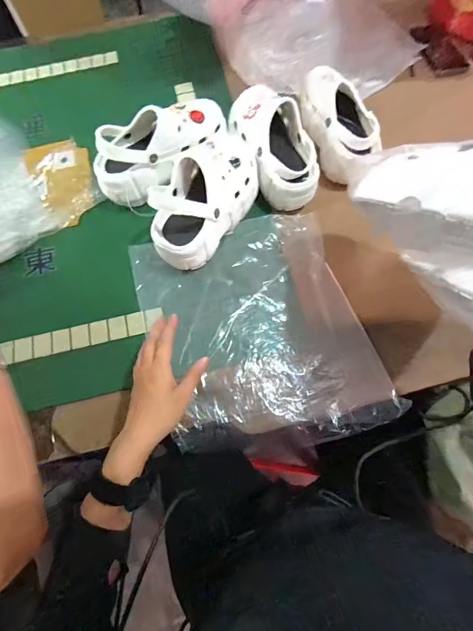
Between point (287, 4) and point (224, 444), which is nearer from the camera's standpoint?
point (224, 444)

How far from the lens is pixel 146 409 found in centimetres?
34.7

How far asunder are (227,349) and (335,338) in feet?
0.579

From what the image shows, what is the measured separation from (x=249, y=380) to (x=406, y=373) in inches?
10.27

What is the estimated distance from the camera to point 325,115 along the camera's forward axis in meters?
0.586

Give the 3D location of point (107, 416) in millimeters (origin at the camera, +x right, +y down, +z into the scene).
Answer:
(-201, 160, 486)

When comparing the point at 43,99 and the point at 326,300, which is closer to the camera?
the point at 326,300

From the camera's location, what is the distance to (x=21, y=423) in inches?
11.80

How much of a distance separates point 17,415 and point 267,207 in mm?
501

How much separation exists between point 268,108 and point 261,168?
0.096 m

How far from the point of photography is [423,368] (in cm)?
49.4

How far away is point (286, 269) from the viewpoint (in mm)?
556

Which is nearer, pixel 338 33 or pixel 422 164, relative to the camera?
pixel 422 164

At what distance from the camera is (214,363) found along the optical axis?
1.601 ft

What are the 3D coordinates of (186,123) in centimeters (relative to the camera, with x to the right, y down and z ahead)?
(-8.3, -31.8, 55.5)

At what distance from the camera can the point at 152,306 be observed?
52.6 centimetres

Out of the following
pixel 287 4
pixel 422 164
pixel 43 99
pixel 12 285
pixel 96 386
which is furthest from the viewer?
pixel 43 99

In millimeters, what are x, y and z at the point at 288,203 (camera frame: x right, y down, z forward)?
(93, -194, 571)

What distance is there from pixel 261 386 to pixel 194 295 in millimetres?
188

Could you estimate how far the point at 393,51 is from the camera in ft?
2.442

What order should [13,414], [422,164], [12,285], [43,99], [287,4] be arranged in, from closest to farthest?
[13,414] < [422,164] < [12,285] < [287,4] < [43,99]

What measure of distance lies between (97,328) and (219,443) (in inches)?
10.58

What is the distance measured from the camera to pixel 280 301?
1.753 feet
